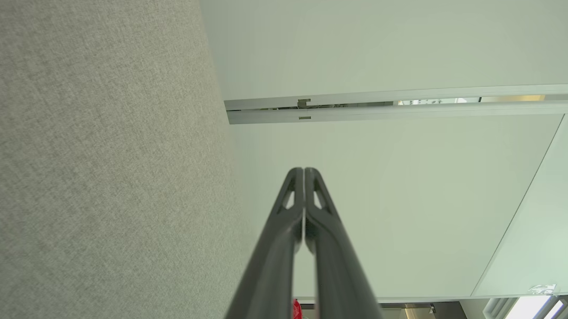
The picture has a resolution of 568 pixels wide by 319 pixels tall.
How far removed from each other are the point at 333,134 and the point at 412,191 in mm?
353

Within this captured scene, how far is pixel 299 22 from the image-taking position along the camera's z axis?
0.625 m

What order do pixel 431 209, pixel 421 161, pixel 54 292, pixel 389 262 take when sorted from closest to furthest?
pixel 54 292 → pixel 421 161 → pixel 431 209 → pixel 389 262

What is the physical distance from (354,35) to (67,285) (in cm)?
68.2

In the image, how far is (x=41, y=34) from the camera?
13.9cm

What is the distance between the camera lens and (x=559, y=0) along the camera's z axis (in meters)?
0.531

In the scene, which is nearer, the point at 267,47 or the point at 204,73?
the point at 204,73

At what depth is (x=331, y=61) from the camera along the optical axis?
0.665 m

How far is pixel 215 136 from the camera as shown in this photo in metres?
0.372

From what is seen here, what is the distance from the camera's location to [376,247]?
101.4 cm

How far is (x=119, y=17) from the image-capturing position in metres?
0.197

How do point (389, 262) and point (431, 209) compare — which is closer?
point (431, 209)

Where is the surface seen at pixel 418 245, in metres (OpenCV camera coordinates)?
(0.537, 0.340, 0.990)

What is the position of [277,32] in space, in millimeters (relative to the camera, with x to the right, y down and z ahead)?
(-13, -318, 640)

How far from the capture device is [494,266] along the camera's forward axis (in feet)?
3.353

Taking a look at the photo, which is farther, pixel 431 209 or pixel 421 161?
pixel 431 209

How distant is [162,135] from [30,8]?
0.416 feet

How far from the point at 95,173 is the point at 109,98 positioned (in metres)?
0.055

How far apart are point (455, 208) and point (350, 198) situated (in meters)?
0.375

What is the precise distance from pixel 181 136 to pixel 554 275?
1563 mm

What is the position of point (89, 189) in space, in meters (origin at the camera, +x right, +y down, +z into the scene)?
(-0.126, 0.020, 0.168)

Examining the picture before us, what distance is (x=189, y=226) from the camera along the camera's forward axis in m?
0.288

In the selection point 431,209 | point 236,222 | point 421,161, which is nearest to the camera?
point 236,222
